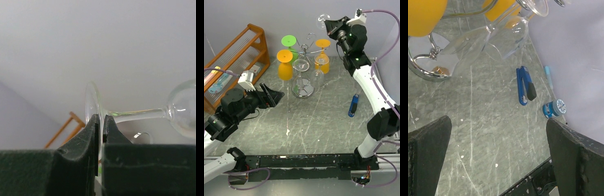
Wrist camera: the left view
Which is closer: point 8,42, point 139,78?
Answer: point 139,78
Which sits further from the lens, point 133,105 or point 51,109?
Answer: point 51,109
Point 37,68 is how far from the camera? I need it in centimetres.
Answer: 59.8 cm
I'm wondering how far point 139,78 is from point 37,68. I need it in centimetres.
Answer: 34.4 cm
